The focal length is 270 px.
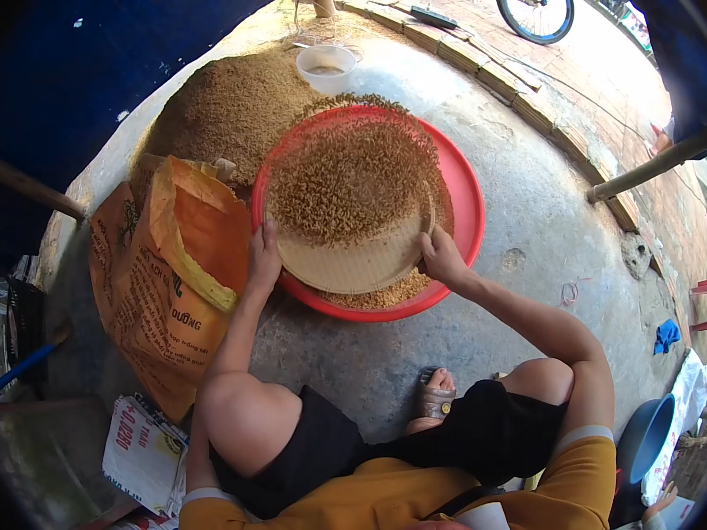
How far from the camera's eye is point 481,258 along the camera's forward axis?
63.1 cm

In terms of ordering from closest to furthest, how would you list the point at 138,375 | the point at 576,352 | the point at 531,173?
the point at 576,352, the point at 138,375, the point at 531,173

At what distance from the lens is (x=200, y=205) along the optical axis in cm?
50.1

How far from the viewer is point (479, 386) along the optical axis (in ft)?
0.905

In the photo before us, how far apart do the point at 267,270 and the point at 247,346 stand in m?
0.116

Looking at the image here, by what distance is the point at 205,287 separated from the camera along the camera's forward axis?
361 mm

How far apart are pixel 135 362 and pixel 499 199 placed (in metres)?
1.116

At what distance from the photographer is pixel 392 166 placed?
1.081 feet

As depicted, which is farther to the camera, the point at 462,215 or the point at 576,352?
the point at 462,215

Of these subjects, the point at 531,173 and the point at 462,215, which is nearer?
the point at 462,215

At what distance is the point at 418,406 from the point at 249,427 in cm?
43.7

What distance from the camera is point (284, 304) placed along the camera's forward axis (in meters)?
0.604

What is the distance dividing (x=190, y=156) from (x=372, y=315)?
22.90 inches

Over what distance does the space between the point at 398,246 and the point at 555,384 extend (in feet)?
0.996

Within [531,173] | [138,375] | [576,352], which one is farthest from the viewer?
[531,173]

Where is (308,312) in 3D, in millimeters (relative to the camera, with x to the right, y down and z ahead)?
(-102, 107, 602)

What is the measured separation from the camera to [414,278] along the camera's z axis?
1.754 ft

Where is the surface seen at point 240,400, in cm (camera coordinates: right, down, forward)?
(-10.8, 12.9, 21.9)

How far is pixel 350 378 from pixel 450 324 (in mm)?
262

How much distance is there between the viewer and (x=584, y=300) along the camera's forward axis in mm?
608

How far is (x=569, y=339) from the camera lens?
0.257 metres

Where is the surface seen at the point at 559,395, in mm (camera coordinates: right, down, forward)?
(215, 138, 199)
